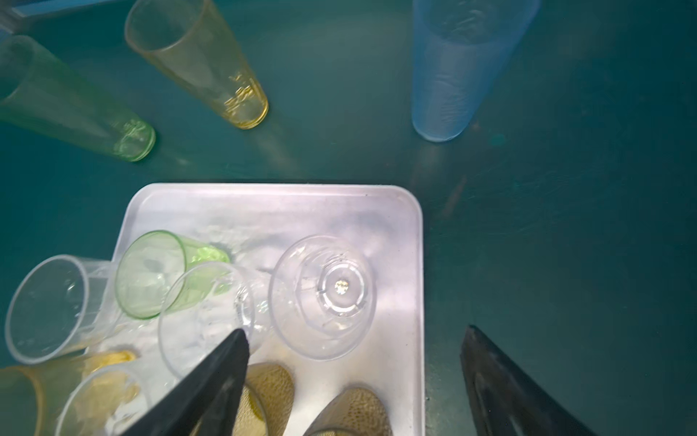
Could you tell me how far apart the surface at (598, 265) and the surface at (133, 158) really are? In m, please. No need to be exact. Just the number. 0.58
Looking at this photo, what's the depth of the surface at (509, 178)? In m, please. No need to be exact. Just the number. 0.27
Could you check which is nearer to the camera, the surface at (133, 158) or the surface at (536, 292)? surface at (536, 292)
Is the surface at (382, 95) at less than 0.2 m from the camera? Nope.
